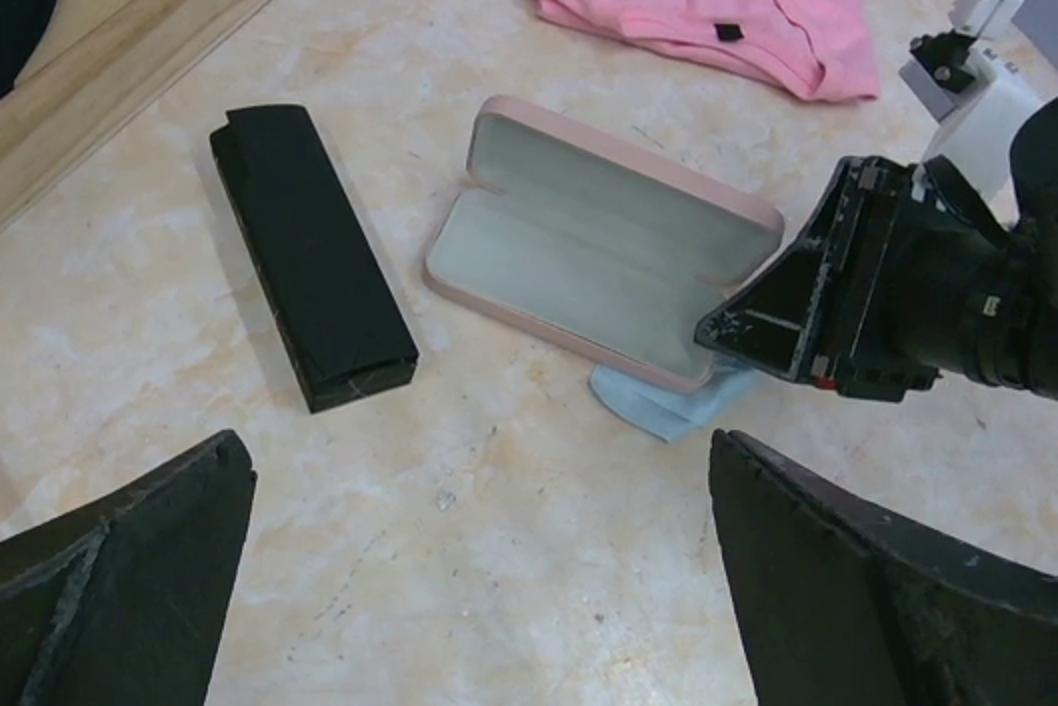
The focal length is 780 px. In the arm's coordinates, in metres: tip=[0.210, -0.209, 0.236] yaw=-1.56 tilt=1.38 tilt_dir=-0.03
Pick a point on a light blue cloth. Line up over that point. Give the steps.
Light blue cloth: at (669, 415)
Where the gripper would land: (393, 635)
Gap right in the picture: about 0.138 m
Gap up in the picture: about 0.114 m
Picture right, in the arm's axes = (cos(yaw), sin(yaw)) = (cos(-1.56), sin(-1.56)) = (0.011, -1.000)
Picture up, in the arm's axes = (-sin(yaw), cos(yaw)) = (1.000, 0.011)
Move = gap right * picture right + gap up * picture up = 0.138 * (0.011, -1.000) + 0.114 * (1.000, 0.011) = (0.116, -0.137) m
Goal = tip + move = (0.210, -0.209) + (0.116, -0.137) = (0.326, -0.346) m
Distance to move = sqrt(0.116^2 + (-0.137)^2) = 0.180 m
Lined up already (within 0.02 m)? 0.180 >= 0.02, so no
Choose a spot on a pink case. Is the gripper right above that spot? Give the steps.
Pink case: at (731, 229)
Where the gripper would land: (393, 635)
Gap right in the picture: about 0.151 m
Gap up in the picture: about 0.183 m
Picture right, in the arm's axes = (cos(yaw), sin(yaw)) = (cos(-1.56), sin(-1.56)) = (0.011, -1.000)
Picture up, in the arm's axes = (-sin(yaw), cos(yaw)) = (1.000, 0.011)
Move = gap right * picture right + gap up * picture up = 0.151 * (0.011, -1.000) + 0.183 * (1.000, 0.011) = (0.185, -0.149) m
Goal = tip + move = (0.210, -0.209) + (0.185, -0.149) = (0.395, -0.358) m
Distance to move = sqrt(0.185^2 + (-0.149)^2) = 0.238 m
Lined up (within 0.02 m)? 0.238 >= 0.02, so no
